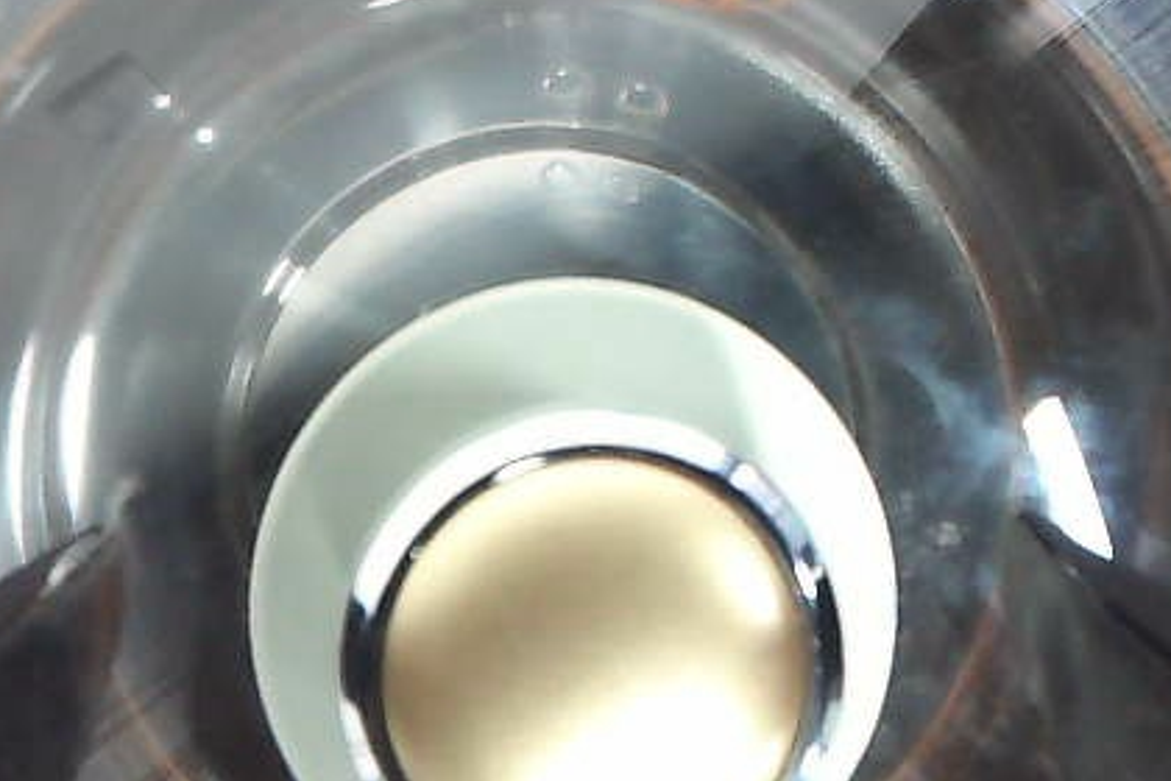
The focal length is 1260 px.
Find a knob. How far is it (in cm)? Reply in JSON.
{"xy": [592, 673], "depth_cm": 11.1}
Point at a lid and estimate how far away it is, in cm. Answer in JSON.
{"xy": [492, 140], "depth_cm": 26.7}
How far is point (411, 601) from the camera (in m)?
0.11
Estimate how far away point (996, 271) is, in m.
0.25
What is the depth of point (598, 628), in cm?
11.1
